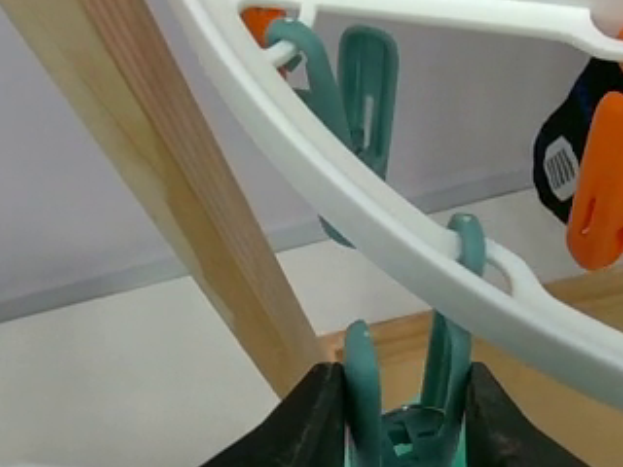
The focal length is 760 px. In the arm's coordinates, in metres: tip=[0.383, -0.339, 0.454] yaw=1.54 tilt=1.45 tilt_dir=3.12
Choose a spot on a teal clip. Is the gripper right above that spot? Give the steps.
Teal clip: pixel (405, 448)
Where the gripper would land: (400, 383)
Gap right in the image ≈ 0.001 m
Gap up in the image ≈ -0.014 m
Image right, in the arm's axes = (cos(yaw), sin(yaw)) = (cos(1.54), sin(1.54)) = (0.031, 1.000)
Image up, in the arm's axes = (-sin(yaw), cos(yaw)) = (-1.000, 0.031)
Move = gap right × image right + gap up × image up = 0.001 × (0.031, 1.000) + (-0.014) × (-1.000, 0.031) = (0.014, 0.001) m
Target = tip + move = (0.383, -0.339) + (0.014, 0.001) = (0.397, -0.338) m
Length of the move = √(0.014² + 0.001²) = 0.014 m
Lined up (within 0.02 m)? 0.014 < 0.02, so yes
